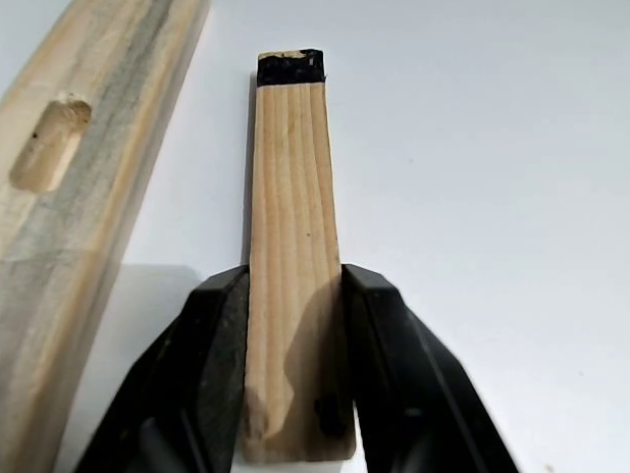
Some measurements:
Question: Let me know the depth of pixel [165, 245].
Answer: 111 mm

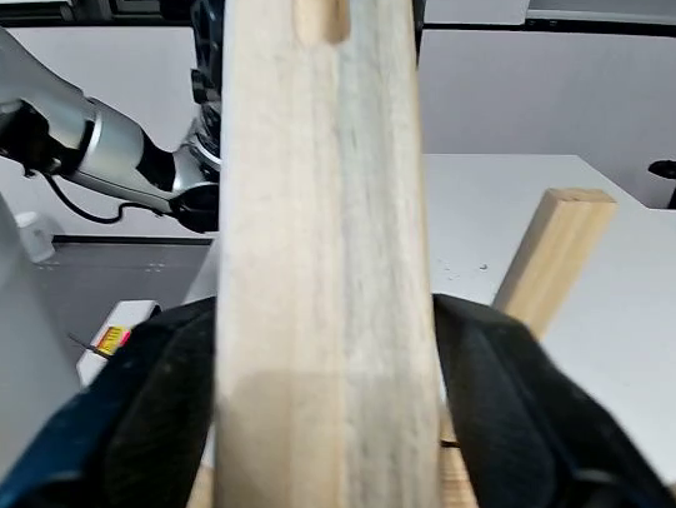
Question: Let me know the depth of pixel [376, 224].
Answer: 80 mm

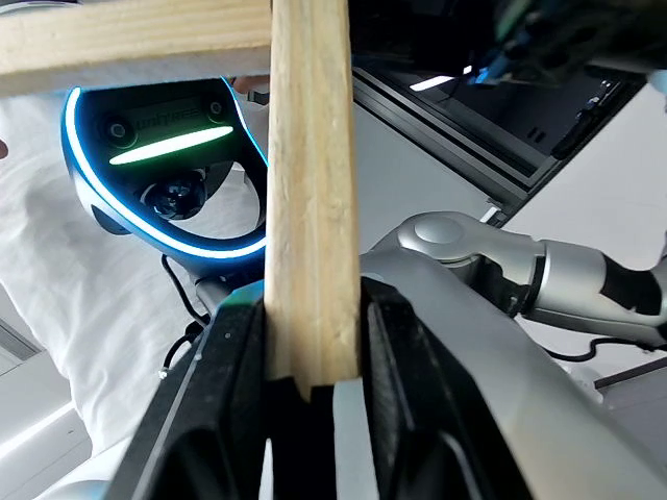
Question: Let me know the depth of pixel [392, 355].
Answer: 62 mm

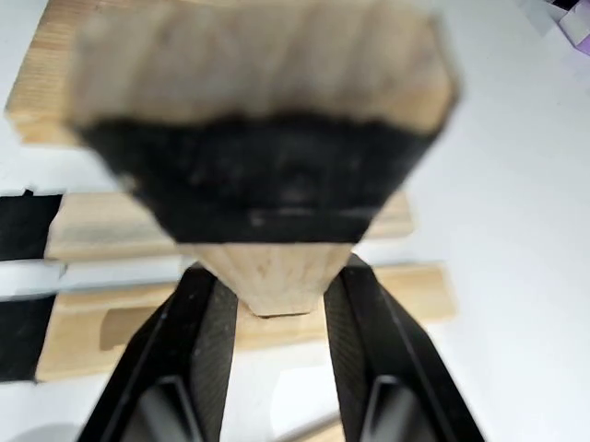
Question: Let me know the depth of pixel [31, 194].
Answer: 148 mm

